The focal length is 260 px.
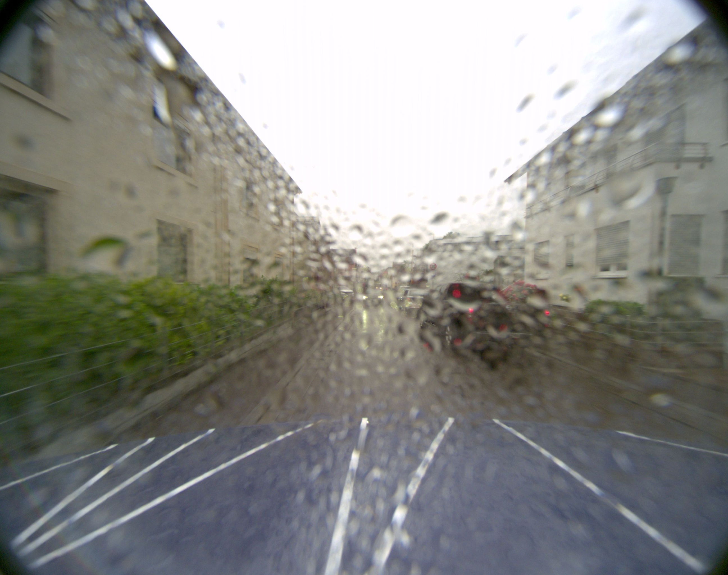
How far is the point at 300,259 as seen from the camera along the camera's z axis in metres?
17.8

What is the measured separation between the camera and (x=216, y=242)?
24.4 feet

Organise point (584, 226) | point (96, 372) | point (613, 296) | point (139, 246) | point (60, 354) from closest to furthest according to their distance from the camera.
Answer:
point (60, 354) → point (96, 372) → point (139, 246) → point (613, 296) → point (584, 226)

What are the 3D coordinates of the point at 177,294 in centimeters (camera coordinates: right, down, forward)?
(-298, 6, 406)

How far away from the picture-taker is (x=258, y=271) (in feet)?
33.1

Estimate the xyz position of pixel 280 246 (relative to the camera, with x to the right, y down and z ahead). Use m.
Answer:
(-4.07, -2.12, 12.27)

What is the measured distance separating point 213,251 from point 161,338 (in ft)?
15.1

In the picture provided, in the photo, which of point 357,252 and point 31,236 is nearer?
point 31,236

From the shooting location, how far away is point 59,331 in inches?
93.4

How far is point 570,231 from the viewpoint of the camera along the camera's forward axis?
8.69 m

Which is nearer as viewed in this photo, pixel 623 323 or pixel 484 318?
pixel 484 318

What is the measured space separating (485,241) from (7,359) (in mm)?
31936

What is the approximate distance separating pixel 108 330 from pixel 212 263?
17.0 ft

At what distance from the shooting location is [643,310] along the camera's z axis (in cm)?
625

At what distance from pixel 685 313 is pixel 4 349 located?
394 inches

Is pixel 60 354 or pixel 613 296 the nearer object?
pixel 60 354

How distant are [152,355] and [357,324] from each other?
8576 mm

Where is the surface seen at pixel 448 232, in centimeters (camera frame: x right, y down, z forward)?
(2197, -1524, 6724)

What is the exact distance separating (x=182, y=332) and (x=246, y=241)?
6149mm

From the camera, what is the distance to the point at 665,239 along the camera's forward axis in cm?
597

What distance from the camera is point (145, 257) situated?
5245 millimetres

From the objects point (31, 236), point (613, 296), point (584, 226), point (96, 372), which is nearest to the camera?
point (96, 372)

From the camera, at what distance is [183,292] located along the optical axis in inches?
197
